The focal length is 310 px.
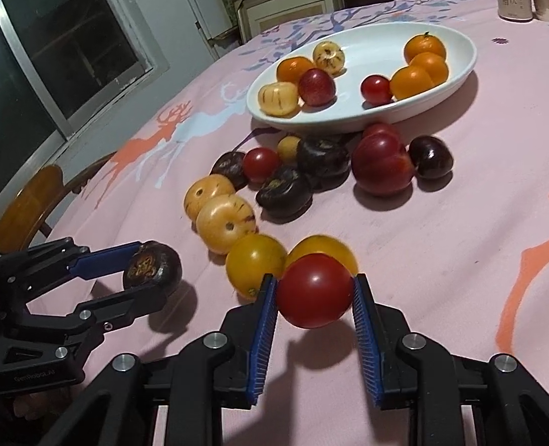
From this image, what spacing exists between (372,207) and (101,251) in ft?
0.612

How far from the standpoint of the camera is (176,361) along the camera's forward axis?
0.074 meters

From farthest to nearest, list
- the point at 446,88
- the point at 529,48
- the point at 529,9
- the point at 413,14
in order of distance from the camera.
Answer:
the point at 413,14 → the point at 529,9 → the point at 529,48 → the point at 446,88

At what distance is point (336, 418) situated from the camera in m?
0.116

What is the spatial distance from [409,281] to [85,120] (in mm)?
1457

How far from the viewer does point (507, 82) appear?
0.217 m

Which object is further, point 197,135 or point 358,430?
point 197,135

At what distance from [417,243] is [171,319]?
167mm

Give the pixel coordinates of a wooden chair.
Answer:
(26, 205)

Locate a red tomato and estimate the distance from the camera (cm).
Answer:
(315, 290), 11.0 cm

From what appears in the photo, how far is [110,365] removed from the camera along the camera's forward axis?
70mm

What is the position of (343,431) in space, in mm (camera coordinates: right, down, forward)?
(27, 92, 110)

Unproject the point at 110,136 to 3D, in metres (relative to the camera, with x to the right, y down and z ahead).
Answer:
(-0.759, -0.375, 1.227)

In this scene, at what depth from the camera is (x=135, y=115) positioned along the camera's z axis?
130.2 centimetres

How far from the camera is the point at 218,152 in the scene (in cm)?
33.5

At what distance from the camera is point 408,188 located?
0.191 metres

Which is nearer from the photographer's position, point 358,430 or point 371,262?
point 358,430

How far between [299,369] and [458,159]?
173mm

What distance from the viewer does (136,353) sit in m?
0.187
